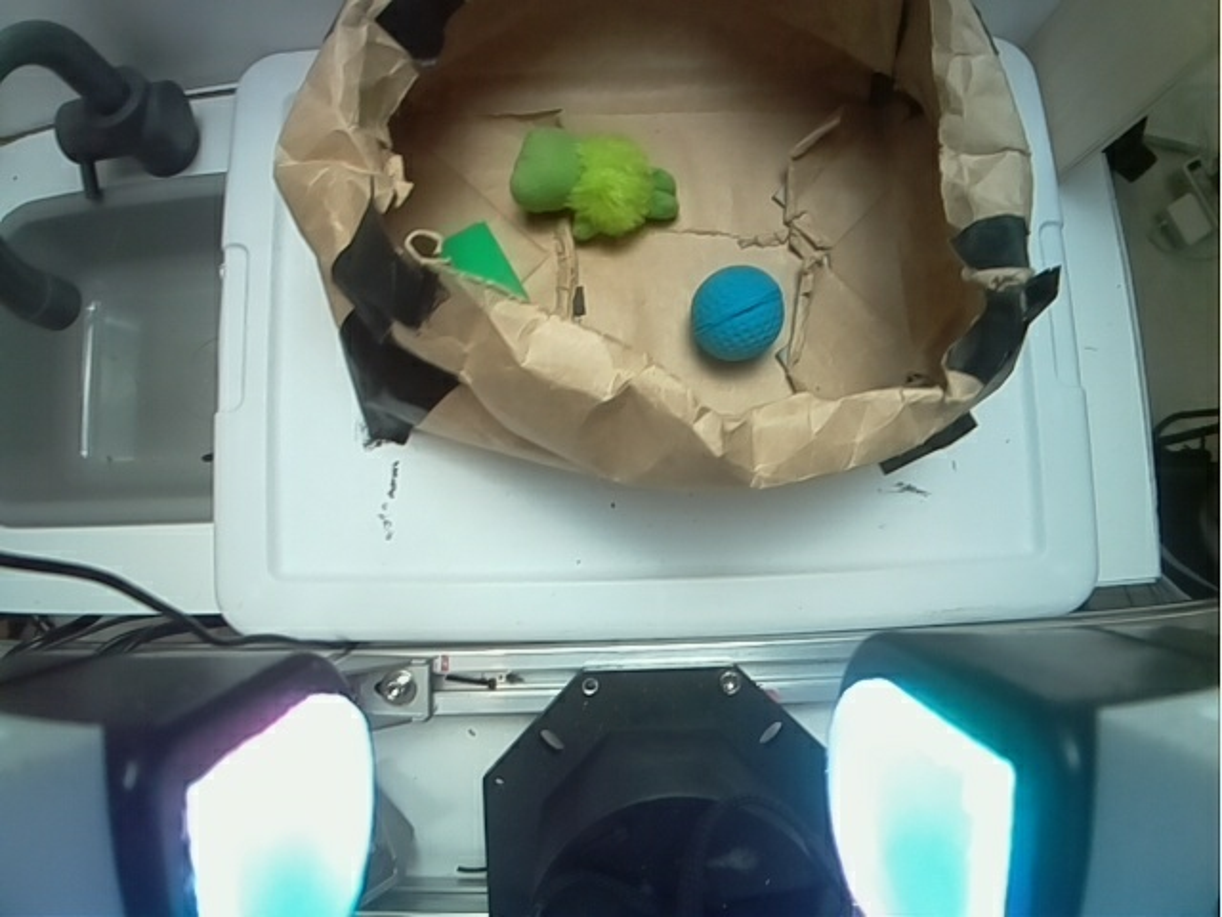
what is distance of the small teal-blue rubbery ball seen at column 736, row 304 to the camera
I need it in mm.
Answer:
258 mm
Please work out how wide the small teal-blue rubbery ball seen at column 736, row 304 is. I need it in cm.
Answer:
3.8 cm
